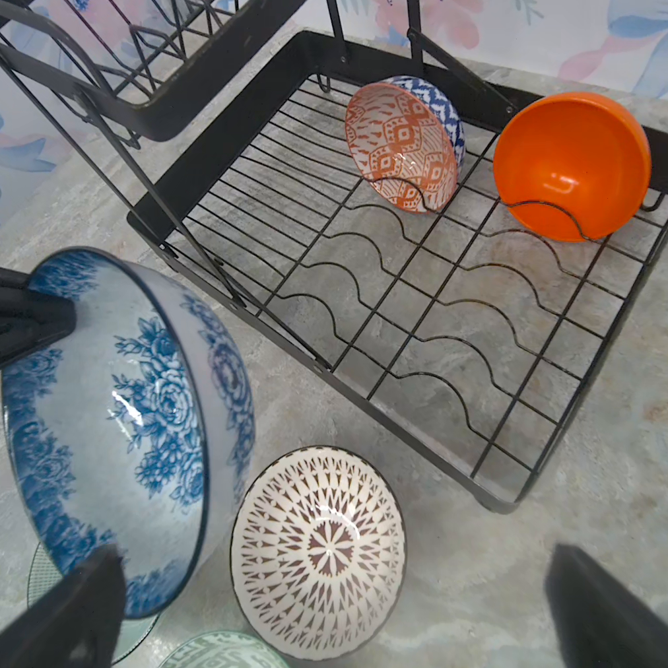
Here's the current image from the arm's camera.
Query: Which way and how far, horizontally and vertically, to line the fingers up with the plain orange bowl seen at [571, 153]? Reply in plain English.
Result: 0.19 m right and 0.04 m up, then it's aligned.
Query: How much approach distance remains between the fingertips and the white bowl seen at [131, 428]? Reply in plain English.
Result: About 0.10 m, forward only.
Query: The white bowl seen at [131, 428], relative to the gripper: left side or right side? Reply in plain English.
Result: It's left for the white bowl seen at [131, 428].
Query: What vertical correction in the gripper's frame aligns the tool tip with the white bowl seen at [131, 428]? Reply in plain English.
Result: The up/down move of the end effector in its own frame that lines it up with the white bowl seen at [131, 428] is 0.04 m down.
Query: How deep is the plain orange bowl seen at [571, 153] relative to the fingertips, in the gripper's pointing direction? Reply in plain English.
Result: The plain orange bowl seen at [571, 153] is 0.30 m ahead.
